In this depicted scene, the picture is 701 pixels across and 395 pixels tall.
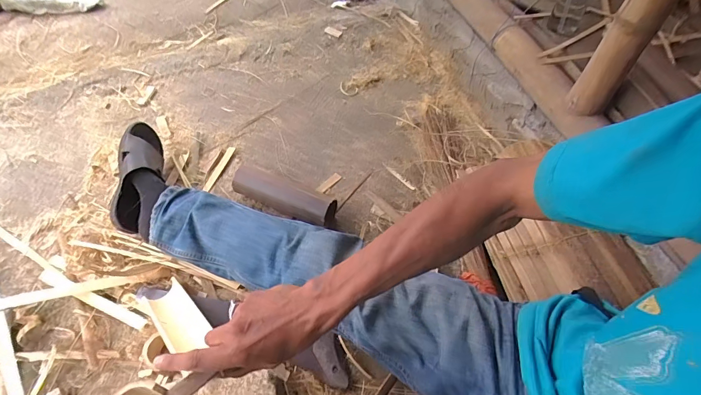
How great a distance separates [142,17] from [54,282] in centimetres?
110.1

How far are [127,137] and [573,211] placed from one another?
2.813 ft

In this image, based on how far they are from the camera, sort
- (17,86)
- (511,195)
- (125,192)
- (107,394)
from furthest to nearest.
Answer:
(17,86) → (125,192) → (107,394) → (511,195)

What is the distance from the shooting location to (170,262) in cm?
74.7

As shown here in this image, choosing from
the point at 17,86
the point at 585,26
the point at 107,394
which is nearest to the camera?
the point at 107,394

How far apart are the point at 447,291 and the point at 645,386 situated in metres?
0.270

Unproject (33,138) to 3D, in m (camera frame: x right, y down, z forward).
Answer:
(-0.836, -0.156, 0.970)

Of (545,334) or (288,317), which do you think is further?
(545,334)

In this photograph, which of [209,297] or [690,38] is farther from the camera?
[690,38]

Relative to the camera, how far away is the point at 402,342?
509mm

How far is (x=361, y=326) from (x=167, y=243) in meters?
0.457

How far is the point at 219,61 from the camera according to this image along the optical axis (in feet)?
3.770

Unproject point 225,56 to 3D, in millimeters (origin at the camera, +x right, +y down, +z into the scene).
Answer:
(-396, -446, 1166)

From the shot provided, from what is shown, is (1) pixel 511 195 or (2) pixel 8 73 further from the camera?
(2) pixel 8 73

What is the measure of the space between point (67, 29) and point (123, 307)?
118.1cm

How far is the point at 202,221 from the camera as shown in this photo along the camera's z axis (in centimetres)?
72.0

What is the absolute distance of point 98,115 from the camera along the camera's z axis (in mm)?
1026

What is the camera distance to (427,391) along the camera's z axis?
48.3 cm

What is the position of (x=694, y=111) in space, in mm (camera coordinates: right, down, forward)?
(218, -54, 233)

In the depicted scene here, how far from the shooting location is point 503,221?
37.6 centimetres

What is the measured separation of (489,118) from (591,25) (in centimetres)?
32.5

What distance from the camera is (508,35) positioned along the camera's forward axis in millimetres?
895

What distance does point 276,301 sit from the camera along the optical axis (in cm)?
39.6
